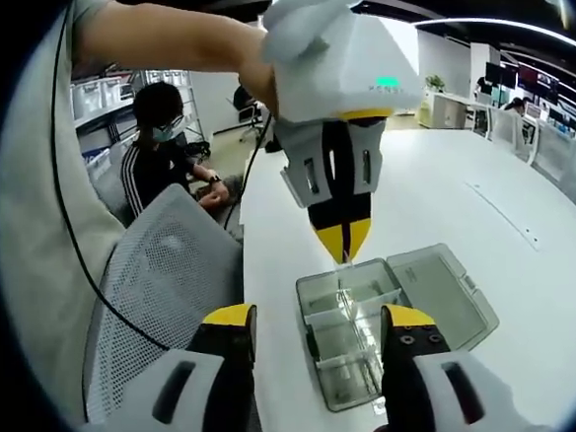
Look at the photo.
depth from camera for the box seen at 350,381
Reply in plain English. The box seen at 350,381 sits 16.9 centimetres from the camera.
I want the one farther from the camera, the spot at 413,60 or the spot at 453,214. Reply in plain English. Of the spot at 413,60 and the spot at 453,214, the more distant from the viewpoint is the spot at 413,60.
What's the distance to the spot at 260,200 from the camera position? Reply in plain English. The distance between the camera and the spot at 260,200 comes out to 48.2 centimetres.
